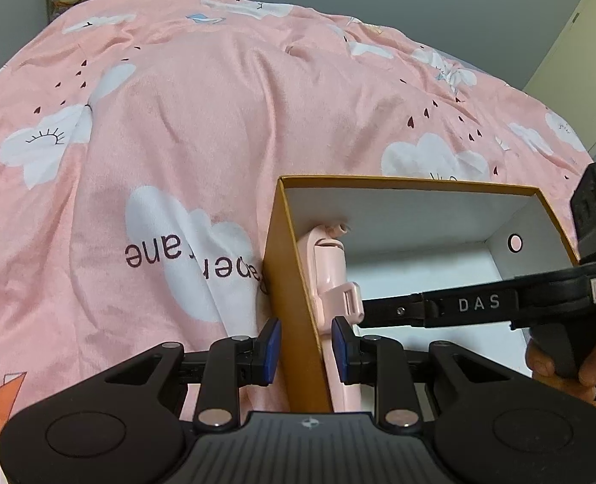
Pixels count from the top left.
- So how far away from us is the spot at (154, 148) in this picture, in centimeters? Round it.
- 24cm
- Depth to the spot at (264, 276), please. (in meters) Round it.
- 0.27m
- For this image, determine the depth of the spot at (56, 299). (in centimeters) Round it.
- 19cm
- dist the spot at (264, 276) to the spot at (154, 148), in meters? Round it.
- 0.15m
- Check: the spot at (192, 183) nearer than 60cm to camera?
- yes
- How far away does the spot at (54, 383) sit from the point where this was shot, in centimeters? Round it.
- 16cm
